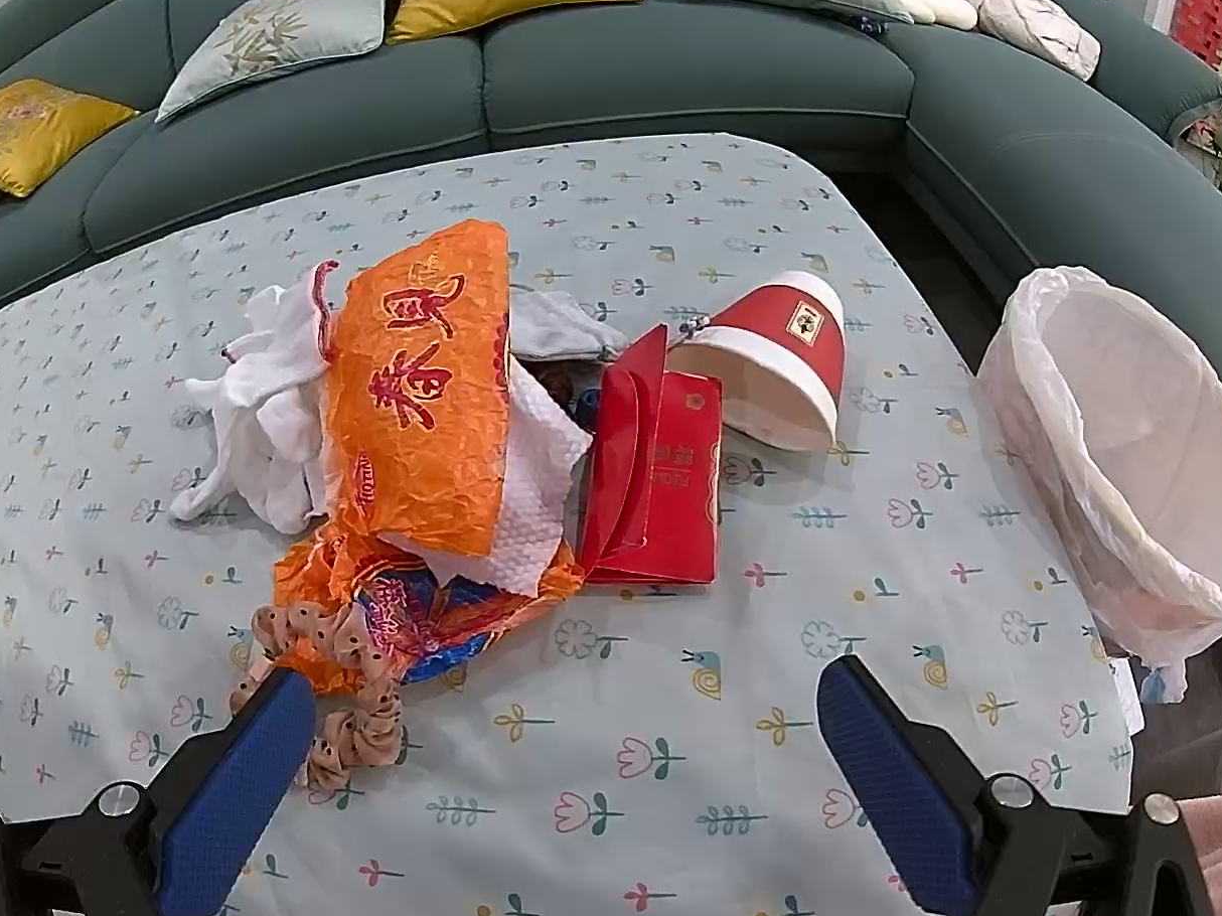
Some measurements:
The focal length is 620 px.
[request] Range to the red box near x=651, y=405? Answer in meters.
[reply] 0.217 meters or so.
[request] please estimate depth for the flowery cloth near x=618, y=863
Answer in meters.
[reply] 0.185 meters from the camera.
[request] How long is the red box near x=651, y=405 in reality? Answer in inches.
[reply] Looks like 3.8 inches.
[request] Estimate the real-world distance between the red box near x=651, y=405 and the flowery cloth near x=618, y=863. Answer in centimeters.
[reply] Roughly 16.2 centimeters.
